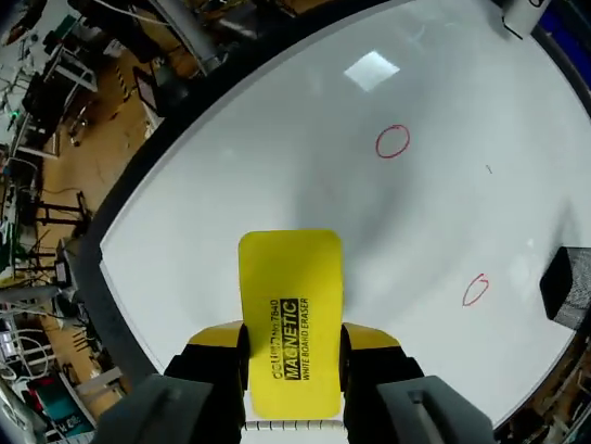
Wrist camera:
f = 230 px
Operator: Identify the one closer to the camera: the spot at (483, 281) or the spot at (307, 78).
(a) the spot at (307, 78) (b) the spot at (483, 281)
Robot: b
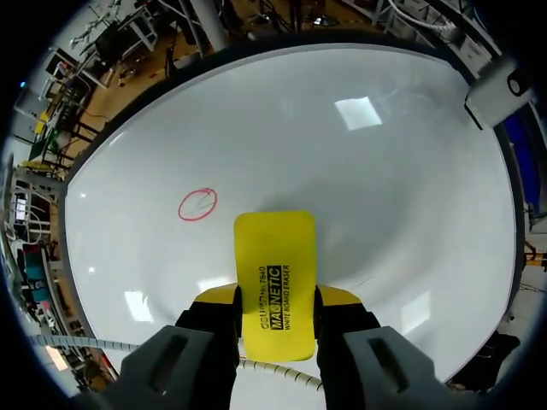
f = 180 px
Operator: Identify the one closer to the camera: the spot at (175, 251) or the spot at (255, 320).
(a) the spot at (175, 251) (b) the spot at (255, 320)
Robot: b
